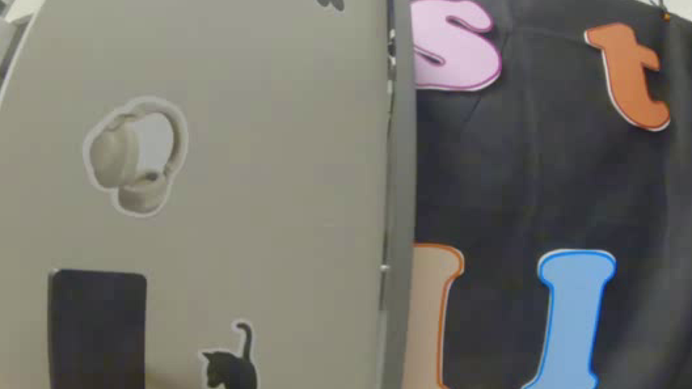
Query: How far away does the surface at (x=368, y=84) sit from the point where this was shot? Reply in plain English.
Result: From where the picture was taken, the surface at (x=368, y=84) is about 30.6 cm away.
Query: What's the camera depth reading for the surface at (x=631, y=104)? Reply in plain English.
Result: From the lens, the surface at (x=631, y=104) is about 66.2 cm away.
Query: Distance from camera: which is greater, the surface at (x=633, y=236) or the surface at (x=15, y=22)? Reply in plain English.
Result: Between the surface at (x=633, y=236) and the surface at (x=15, y=22), the greater distance from the camera belongs to the surface at (x=633, y=236).
Query: From the camera's point of view, is the surface at (x=661, y=161) more than 100 cm away? (yes/no)
Result: no
Query: What is the depth value of the surface at (x=579, y=127)? Reply in plain English.
Result: Looking through the camera, the surface at (x=579, y=127) is about 66.0 cm away.
Query: Tell me how far it is between the surface at (x=368, y=84) and the surface at (x=564, y=330). Reply in plain English.
Result: The surface at (x=564, y=330) lies at a distance from the surface at (x=368, y=84) of about 57.9 cm.
Query: How far from the camera would you say the surface at (x=564, y=330) is? Reply in plain English.
Result: The depth of the surface at (x=564, y=330) is 60.7 cm.
